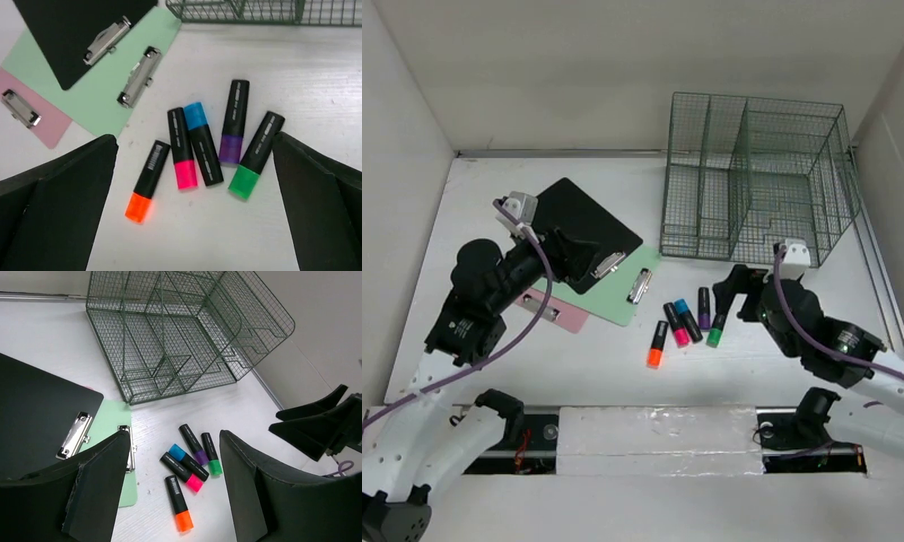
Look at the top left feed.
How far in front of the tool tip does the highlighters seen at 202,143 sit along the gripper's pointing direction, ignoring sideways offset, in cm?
Approximately 10.3 cm.
